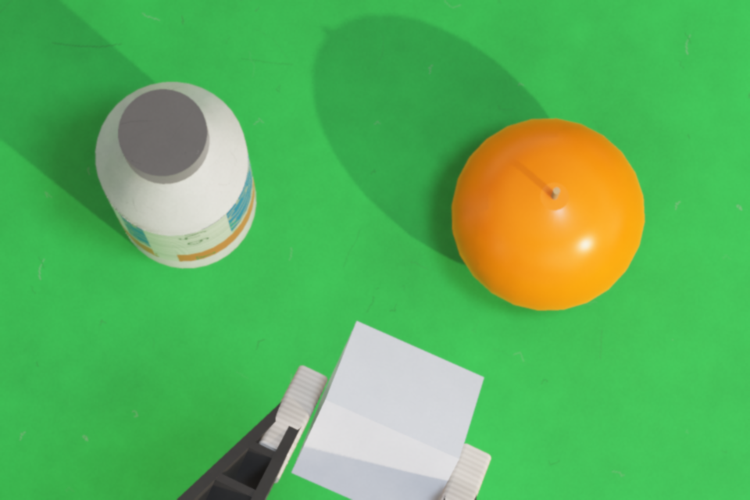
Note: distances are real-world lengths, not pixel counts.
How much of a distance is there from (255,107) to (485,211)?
11.5cm

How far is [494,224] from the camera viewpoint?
855 millimetres

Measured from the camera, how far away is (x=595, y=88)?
0.925 metres

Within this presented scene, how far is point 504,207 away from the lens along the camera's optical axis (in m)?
0.854

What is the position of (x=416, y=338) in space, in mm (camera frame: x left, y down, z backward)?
(-16, 34, -907)

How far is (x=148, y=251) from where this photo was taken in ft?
2.942

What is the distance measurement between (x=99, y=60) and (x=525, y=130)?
17.4 cm

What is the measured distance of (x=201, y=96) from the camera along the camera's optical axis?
83.5 centimetres

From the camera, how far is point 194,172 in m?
0.814

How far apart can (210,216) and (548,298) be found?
0.418ft

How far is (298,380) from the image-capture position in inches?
26.79

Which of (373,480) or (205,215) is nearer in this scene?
(373,480)

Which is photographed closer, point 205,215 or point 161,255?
point 205,215

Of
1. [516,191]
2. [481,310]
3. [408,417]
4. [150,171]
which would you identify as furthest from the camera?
[481,310]

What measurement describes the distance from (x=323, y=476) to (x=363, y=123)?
0.880ft

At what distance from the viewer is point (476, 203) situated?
33.91 inches

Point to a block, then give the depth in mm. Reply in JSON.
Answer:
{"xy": [388, 421], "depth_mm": 667}

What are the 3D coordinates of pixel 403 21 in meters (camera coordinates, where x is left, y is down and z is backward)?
(-0.011, -0.089, -0.929)
